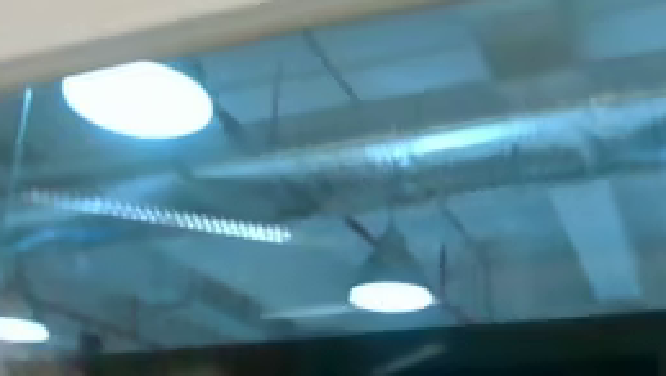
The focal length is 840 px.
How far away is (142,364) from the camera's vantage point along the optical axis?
1237mm

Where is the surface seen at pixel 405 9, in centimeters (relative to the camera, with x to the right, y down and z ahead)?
(9.9, -23.6, 111.7)

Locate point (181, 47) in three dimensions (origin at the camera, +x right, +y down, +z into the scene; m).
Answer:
(-0.211, -0.199, 1.234)

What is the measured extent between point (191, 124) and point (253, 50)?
373mm

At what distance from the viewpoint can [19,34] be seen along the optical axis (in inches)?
52.62

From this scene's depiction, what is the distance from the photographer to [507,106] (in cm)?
150.1

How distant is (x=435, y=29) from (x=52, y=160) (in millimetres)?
860

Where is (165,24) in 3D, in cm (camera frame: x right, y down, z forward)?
(-22.9, -22.8, 121.7)

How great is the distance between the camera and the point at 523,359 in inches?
38.77

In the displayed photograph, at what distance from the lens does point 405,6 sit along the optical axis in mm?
1108

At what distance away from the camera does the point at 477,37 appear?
1.241 meters

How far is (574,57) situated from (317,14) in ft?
1.545

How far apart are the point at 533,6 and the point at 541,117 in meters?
0.483

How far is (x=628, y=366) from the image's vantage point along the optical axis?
0.923 meters

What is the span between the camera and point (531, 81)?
1480 mm

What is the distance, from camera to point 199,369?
119.1 centimetres
